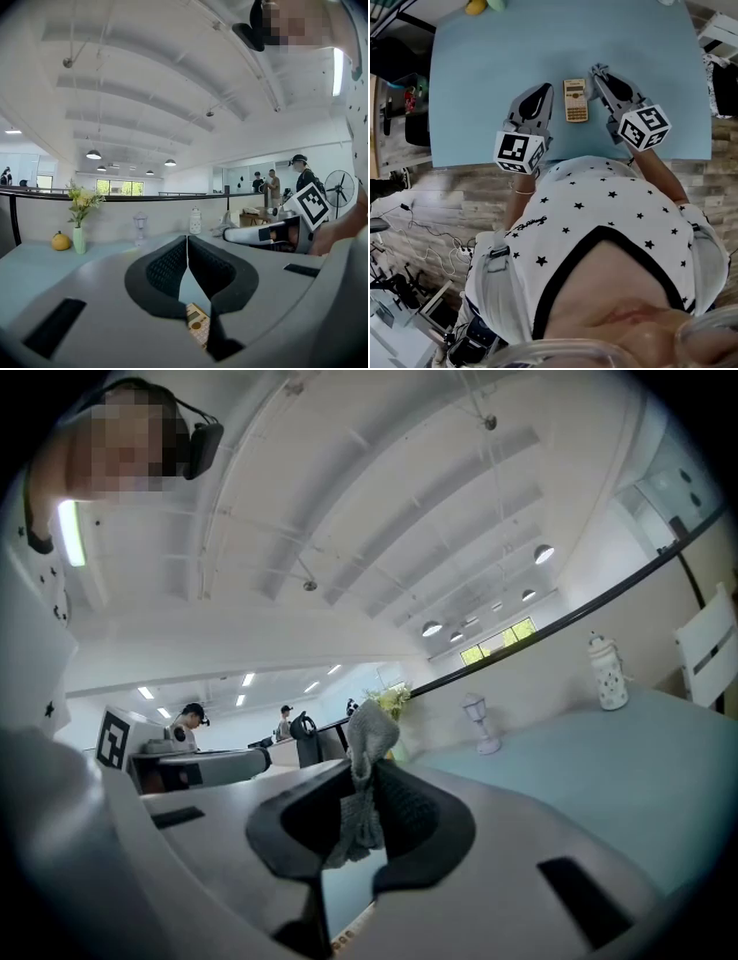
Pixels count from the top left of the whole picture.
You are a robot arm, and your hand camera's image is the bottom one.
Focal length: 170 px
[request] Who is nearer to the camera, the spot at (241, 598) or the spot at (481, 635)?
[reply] The spot at (241, 598)
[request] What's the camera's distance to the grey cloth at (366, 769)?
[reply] 9 centimetres
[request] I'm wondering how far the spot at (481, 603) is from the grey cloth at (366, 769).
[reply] 616 centimetres
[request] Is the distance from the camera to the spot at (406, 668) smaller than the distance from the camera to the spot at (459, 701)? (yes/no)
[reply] No
